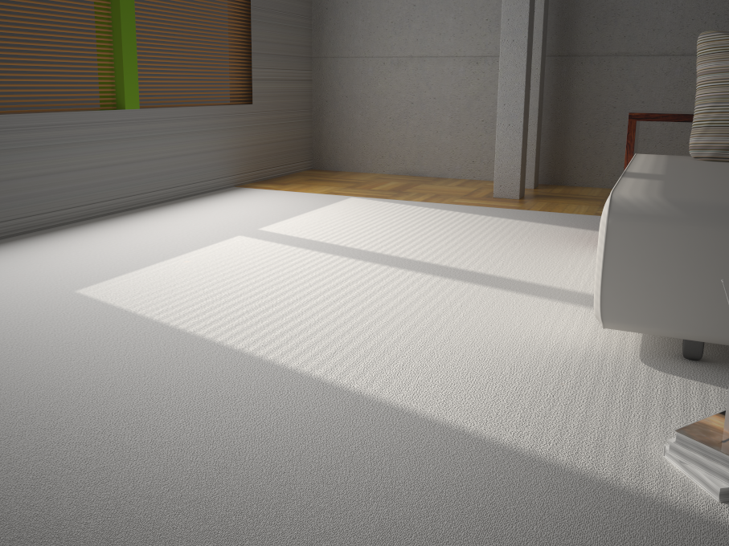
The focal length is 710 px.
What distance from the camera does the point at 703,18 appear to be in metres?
5.37

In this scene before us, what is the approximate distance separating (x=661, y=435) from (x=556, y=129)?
4.60 meters

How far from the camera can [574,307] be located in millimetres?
2790

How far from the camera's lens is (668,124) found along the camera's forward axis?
565 cm

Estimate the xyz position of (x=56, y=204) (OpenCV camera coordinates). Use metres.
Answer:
(-1.80, -0.40, 4.13)

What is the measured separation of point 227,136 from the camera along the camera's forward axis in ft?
18.4

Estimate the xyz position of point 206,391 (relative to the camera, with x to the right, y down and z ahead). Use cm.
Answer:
(-44, 33, 201)

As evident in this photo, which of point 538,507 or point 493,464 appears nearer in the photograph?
point 538,507

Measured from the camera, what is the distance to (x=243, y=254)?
11.6 feet

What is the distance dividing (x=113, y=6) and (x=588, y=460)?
403cm

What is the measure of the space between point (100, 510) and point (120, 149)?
349 cm

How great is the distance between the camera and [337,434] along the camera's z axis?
1.78 metres

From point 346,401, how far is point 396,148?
492 centimetres

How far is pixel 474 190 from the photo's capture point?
5744 mm

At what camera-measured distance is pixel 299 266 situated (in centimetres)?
333

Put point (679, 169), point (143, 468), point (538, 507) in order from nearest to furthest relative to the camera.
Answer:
point (538, 507), point (143, 468), point (679, 169)

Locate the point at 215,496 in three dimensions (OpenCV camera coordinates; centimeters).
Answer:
(-31, 46, 152)

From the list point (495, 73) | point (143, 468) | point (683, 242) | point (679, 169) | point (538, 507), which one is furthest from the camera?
point (495, 73)

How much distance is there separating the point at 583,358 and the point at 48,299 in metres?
2.01

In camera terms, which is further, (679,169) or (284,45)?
(284,45)

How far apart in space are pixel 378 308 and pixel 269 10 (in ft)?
13.4

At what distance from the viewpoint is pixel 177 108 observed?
197 inches

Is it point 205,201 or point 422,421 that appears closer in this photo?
point 422,421
